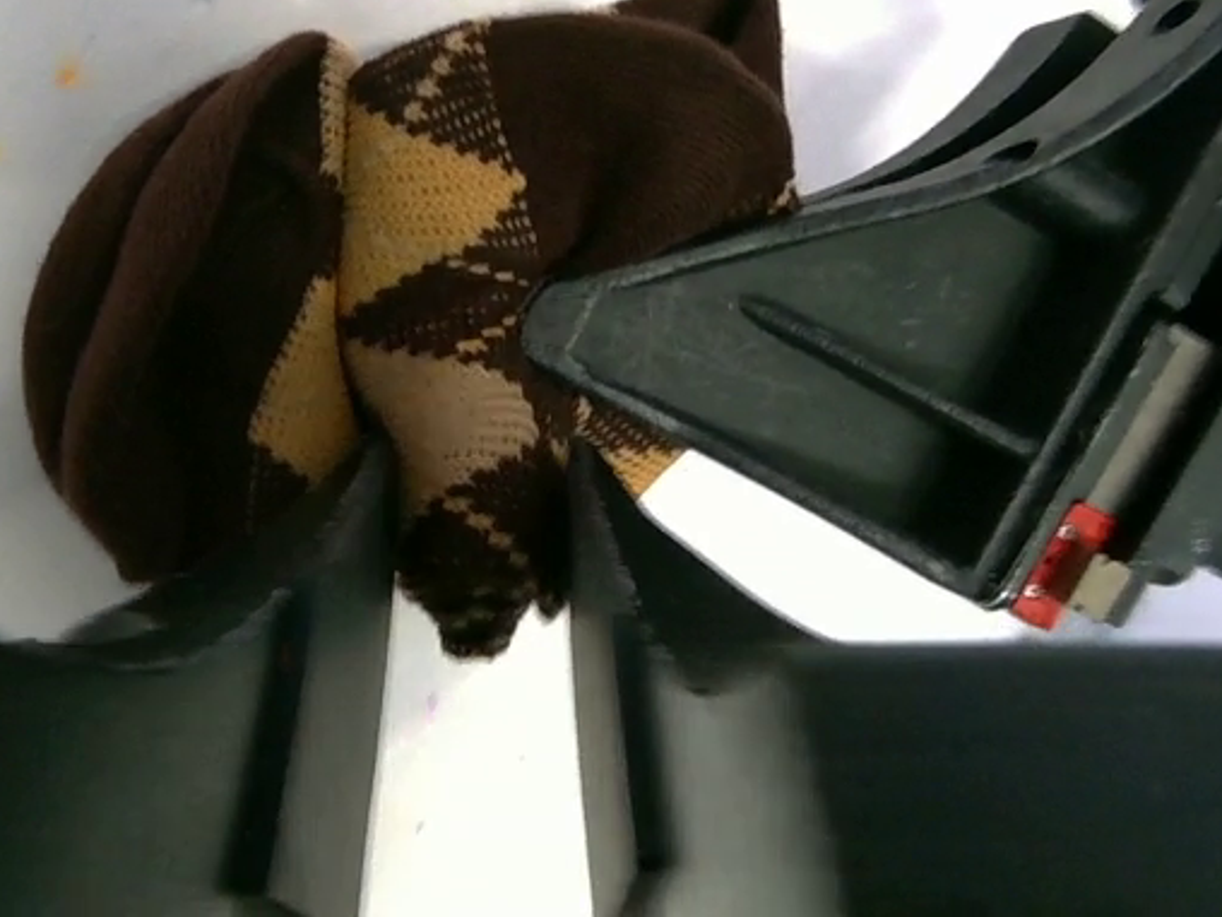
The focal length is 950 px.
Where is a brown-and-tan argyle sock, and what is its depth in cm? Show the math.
Pixel: (304, 261)
Edges: (378, 58), (477, 656)
Span in the image = √((477 − 378)² + (656 − 58)²) = 606 px
Physical span ≈ 8.6 cm
Depth = focal length × physical span ÷ span in the image = 950 × 8.6 ÷ 606 = 13.5 cm
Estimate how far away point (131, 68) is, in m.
0.127
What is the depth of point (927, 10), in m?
0.264
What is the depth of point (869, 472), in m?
0.146
